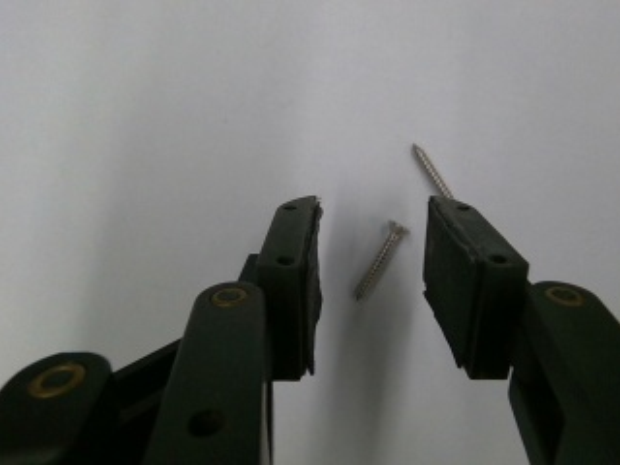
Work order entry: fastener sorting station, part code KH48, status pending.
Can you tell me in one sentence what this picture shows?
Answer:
A black two-fingered gripper is positioned over a plain white surface with two small metal screws lying on it.
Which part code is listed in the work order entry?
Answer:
The part code listed is KH48.
If I'm looking through this camera, how far away is the short screw located at 380,260? I need it in cm. Round it. Just the number.
Answer:
12
What's the depth of the white table sheet located at 126,117 in this frame? I need it in cm. Round it. Just the number.
Answer:
13
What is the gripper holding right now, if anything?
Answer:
Nothing, it's empty
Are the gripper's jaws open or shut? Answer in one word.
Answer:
Open
Estimate the distance between the camera and point 332,208. I need it in cm. Round it. Just the number.
Answer:
12
How far back from the lens is point 252,31? I need it in cm. Round it. Just the number.
Answer:
13
